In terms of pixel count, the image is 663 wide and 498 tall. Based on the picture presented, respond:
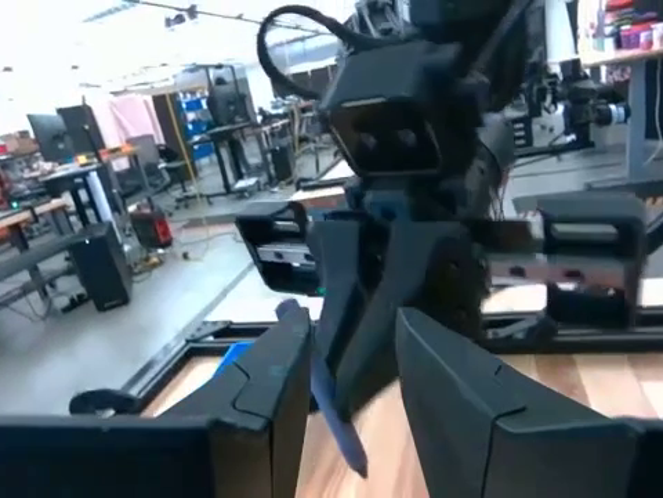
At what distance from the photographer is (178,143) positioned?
5022 millimetres

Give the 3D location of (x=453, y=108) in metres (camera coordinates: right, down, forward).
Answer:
(0.047, -0.054, 0.176)

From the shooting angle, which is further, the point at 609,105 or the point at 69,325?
the point at 69,325

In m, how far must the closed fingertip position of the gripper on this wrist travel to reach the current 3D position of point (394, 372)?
0.061

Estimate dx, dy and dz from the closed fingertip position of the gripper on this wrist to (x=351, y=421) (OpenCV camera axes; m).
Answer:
(0.000, 0.040, 0.045)

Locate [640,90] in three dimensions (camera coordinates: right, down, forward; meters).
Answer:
(2.434, -1.248, 3.585)

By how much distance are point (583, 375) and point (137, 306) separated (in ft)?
10.819

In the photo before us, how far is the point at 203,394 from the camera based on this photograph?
0.063 meters

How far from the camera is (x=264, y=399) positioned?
0.061 meters

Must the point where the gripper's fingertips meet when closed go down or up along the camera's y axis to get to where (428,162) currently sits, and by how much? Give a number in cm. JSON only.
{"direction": "up", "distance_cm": 5.7}

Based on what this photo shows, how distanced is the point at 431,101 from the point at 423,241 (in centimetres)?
5.3

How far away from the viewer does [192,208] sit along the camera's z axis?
5322mm

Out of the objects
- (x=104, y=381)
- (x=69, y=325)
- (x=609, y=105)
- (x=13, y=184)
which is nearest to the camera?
(x=609, y=105)

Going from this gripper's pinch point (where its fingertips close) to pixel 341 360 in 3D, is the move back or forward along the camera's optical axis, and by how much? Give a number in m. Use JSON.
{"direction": "forward", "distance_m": 0.049}

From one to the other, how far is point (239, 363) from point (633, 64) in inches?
175.68

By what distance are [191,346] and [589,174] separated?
12.695 feet

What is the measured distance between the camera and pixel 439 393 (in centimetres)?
7.8

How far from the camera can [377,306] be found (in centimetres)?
16.7

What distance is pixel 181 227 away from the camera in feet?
16.446

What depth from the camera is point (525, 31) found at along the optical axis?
8.80 inches

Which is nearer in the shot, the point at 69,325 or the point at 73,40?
the point at 69,325

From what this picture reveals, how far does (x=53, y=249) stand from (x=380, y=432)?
3511 mm

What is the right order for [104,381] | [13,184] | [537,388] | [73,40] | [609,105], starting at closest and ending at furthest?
[537,388]
[609,105]
[104,381]
[13,184]
[73,40]

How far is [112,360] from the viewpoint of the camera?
256.2 cm

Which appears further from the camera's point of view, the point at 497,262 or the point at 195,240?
the point at 195,240

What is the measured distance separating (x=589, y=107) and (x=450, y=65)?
155.0cm

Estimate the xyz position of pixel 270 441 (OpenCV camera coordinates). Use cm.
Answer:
(-0.7, 2.3, 5.3)
